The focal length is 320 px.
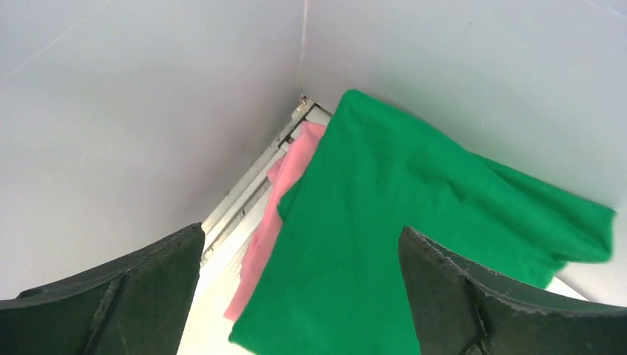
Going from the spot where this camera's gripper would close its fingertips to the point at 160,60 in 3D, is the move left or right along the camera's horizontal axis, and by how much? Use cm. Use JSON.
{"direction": "left", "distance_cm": 7.0}

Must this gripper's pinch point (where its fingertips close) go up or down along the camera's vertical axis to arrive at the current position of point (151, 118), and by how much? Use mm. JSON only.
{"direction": "up", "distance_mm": 59}

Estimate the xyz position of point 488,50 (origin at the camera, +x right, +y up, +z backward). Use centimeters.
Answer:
(10.4, 8.0, -19.3)

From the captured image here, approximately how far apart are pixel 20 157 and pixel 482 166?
29.4 cm

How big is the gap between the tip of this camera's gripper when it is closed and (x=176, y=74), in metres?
0.110

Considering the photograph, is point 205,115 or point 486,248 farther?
point 486,248

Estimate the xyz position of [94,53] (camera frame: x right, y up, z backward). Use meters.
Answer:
(-0.091, 0.051, -0.127)

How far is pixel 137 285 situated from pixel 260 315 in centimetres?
18.2

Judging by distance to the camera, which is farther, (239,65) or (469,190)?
(469,190)

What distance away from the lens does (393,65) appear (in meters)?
0.254

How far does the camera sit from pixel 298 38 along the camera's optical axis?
0.273 meters

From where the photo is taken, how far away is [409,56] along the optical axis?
23.6 centimetres

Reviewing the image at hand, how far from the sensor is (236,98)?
0.244m

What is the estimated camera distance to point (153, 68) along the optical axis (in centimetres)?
15.6

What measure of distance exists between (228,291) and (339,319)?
0.122 meters

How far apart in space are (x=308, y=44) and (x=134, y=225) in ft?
0.692

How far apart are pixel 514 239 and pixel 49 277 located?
346 millimetres

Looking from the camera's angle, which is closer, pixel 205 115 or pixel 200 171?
pixel 205 115

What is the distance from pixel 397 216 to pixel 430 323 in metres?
0.167

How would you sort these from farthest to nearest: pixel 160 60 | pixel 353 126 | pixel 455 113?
1. pixel 353 126
2. pixel 455 113
3. pixel 160 60

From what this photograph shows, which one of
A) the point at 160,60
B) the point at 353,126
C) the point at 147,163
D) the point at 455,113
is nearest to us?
the point at 160,60

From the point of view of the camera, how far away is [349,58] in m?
0.278

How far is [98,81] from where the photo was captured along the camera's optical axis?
0.137 meters

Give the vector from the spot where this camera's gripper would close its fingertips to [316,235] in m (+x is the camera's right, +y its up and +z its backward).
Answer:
(0.006, -0.022, -0.118)

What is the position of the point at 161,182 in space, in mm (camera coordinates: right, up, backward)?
(-115, -1, -231)

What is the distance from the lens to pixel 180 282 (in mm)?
120

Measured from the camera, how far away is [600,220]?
242mm
